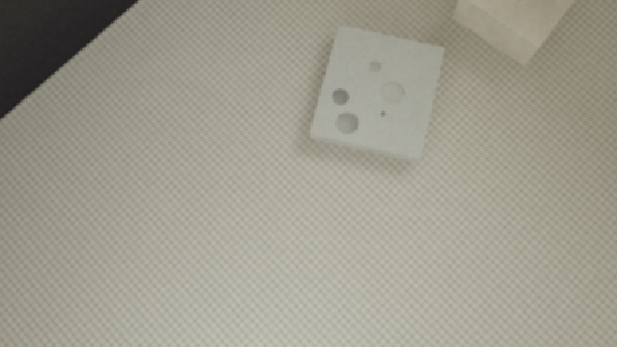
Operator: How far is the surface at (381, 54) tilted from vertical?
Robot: 89 deg.
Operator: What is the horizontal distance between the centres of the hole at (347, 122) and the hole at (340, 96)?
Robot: 4.5 cm.
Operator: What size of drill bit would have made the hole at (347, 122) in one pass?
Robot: 3.7 cm.
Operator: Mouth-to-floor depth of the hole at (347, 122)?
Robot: 1.3 cm.
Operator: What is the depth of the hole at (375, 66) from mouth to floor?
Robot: 0.6 cm.
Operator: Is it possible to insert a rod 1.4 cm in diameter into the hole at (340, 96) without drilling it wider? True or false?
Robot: True.
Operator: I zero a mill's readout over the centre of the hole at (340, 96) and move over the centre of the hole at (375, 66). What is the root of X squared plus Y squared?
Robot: 7.6 cm.
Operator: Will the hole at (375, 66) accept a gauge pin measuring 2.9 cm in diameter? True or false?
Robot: False.
